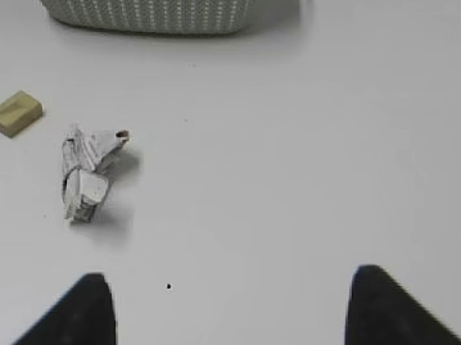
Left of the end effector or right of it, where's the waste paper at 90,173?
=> left
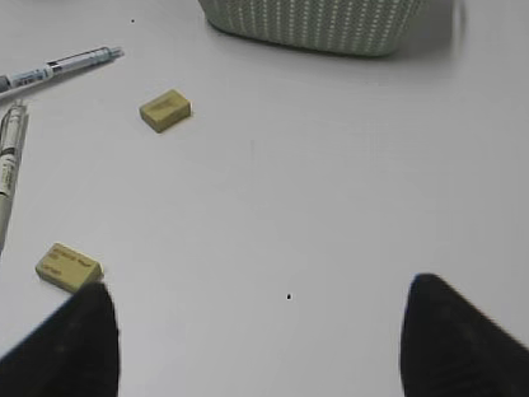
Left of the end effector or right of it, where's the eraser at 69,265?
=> left
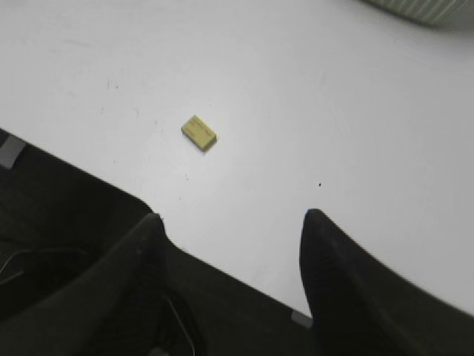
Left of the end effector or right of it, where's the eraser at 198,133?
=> left
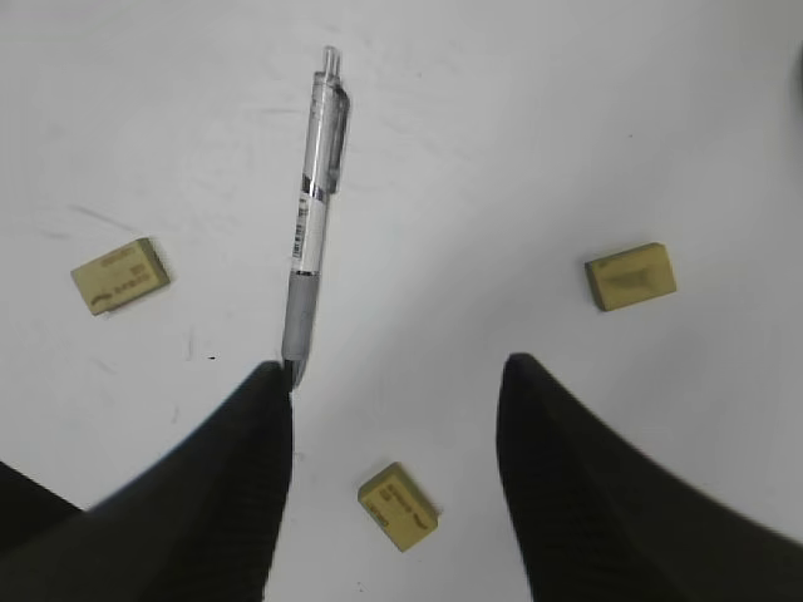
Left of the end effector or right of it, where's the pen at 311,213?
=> left
